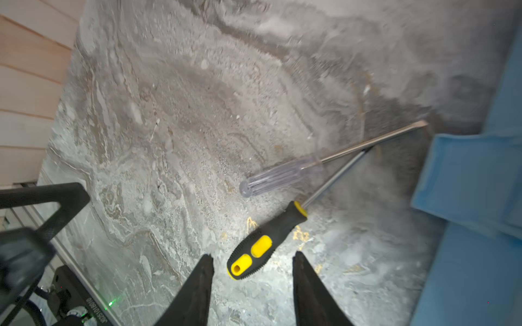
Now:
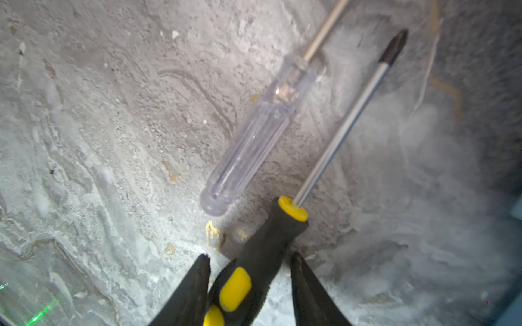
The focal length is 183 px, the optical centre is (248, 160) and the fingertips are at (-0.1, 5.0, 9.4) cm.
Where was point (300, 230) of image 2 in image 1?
[303, 220]
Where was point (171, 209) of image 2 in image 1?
[227, 209]
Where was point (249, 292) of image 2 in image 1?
[269, 248]
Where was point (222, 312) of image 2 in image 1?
[251, 258]
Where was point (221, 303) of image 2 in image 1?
[252, 253]
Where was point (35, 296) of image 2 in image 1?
[126, 274]
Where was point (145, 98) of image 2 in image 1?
[219, 146]
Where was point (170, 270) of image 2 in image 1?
[222, 251]
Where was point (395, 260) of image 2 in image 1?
[361, 240]
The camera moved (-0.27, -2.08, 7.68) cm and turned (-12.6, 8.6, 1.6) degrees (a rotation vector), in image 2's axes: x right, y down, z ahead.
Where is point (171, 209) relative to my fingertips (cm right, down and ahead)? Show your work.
Same point in image 1: (227, 209)
Lens distortion: small
Corrected for the turn = (227, 209) rotated by (12.6, -8.6, -1.6) degrees = (200, 169)
Disparity in y = 169 - 209 = -40 px
Pixels from centre = 169 - 160 = 9 px
Depth = (focal length × move down - pixels from centre × move ahead) / disparity = (183 × (-2.08) - 9 × 7.68) / (-40) = (-380.64 - 69.12) / (-40) = -449.76 / (-40) = 11.2 cm
Right of the camera ≈ -4.7 cm
Down from the camera ≈ 2.8 cm
Offset = (right, down, depth) - fingertips = (-4.7, 2.8, 11.2) - (-0.1, 5.0, 9.4) = (-4.6, -2.2, 1.8) cm
Is that point where the fingertips would close? no
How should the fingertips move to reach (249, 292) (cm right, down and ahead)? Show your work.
Same point in image 1: (269, 248)
Lens distortion: small
Corrected for the turn = (269, 248) rotated by (12.6, -8.6, -1.6) degrees = (243, 202)
Disparity in y = 202 - 292 = -90 px
Pixels from centre = 202 - 160 = 42 px
Depth = (focal length × move down - pixels from centre × move ahead) / disparity = (183 × (-2.08) - 42 × 7.68) / (-90) = (-380.64 - 322.56) / (-90) = -703.2 / (-90) = 7.8 cm
Right of the camera ≈ 0.0 cm
Down from the camera ≈ 5.3 cm
Offset = (right, down, depth) - fingertips = (0.0, 5.3, 7.8) - (-0.1, 5.0, 9.4) = (0.1, 0.3, -1.6) cm
Is that point where the fingertips would close? yes
